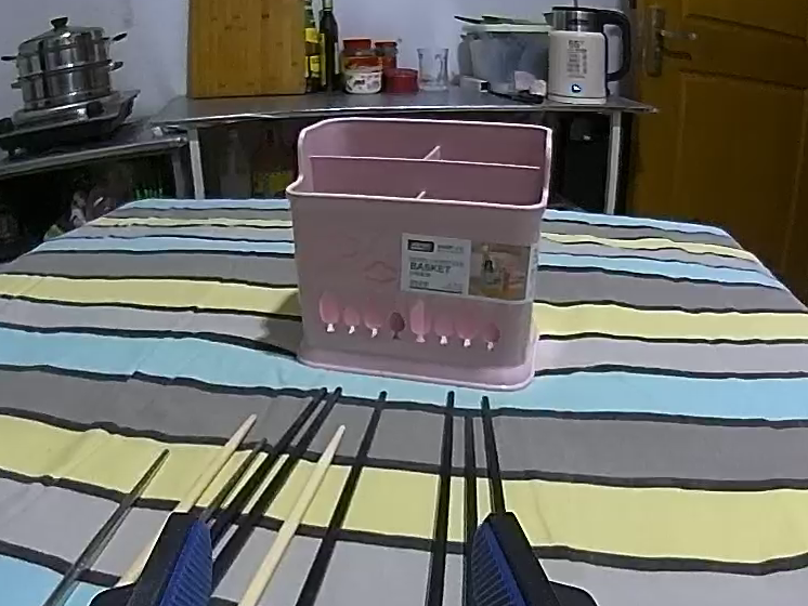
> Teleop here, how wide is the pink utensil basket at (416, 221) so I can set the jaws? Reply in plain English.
The pink utensil basket at (416, 221) has a width of 13.7 cm.
